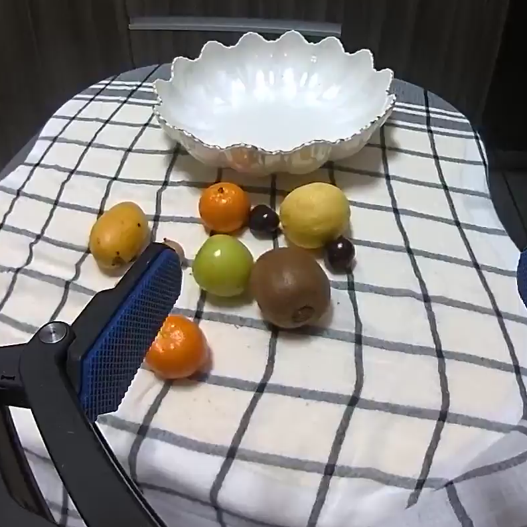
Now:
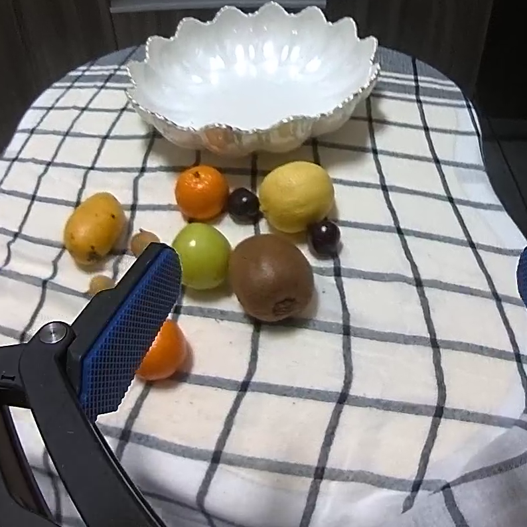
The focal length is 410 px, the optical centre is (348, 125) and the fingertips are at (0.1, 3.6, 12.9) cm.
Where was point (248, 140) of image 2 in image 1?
[271, 160]
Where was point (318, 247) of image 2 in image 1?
[334, 262]
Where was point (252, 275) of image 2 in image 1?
[274, 284]
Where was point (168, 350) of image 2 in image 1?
[189, 351]
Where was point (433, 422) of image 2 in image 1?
[437, 425]
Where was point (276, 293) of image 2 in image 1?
[296, 300]
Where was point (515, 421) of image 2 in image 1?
[513, 427]
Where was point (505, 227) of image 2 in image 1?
[508, 250]
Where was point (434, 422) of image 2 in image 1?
[438, 425]
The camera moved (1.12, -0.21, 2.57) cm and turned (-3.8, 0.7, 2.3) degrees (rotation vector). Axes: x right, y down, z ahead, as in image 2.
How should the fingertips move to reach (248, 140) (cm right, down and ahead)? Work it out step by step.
Match in image 1: (271, 160)
Lens distortion: small
Without the rotation = (271, 160) rotated by (3.8, -0.7, -2.3) degrees = (267, 136)
Disparity in x = 267 − 248 = 19 px
Pixels from centre = 267 − 348 = -81 px
Depth = (focal length × move right − pixels from centre × move ahead) / disparity = (410 × 1.12 − (-81) × 2.57) / 19 = (459.2 − (-208.17)) / 19 = 667.37 / 19 = 35.1 cm
Right of the camera = (x − centre x) × depth / focal length = (248 − 348) × 35.1 / 410 = -8.6 cm
Down from the camera = (y − centre y) × depth / focal length = (140 − 125) × 35.1 / 410 = 1.3 cm
Offset = (right, down, depth) − fingertips = (-8.6, 1.3, 35.1) − (0.1, 3.6, 12.9) = (-8.7, -2.3, 22.2) cm
Between the fingers? no
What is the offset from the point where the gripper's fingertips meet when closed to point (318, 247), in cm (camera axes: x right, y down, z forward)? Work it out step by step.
Match in image 1: (334, 262)
Lens distortion: small
Without the rotation = (334, 262) rotated by (3.8, -0.7, -2.3) degrees = (334, 233)
Disparity in x = 334 − 318 = 16 px
Pixels from centre = 334 − 348 = -14 px
Depth = (focal length × move right − pixels from centre × move ahead) / disparity = (410 × 1.12 − (-14) × 2.57) / 16 = (459.2 − (-35.98)) / 16 = 495.18 / 16 = 30.9 cm
Right of the camera ≈ -2.3 cm
Down from the camera ≈ 9.5 cm
Offset = (right, down, depth) − fingertips = (-2.3, 9.5, 30.9) − (0.1, 3.6, 12.9) = (-2.4, 5.9, 18.0) cm
Between the fingers? no
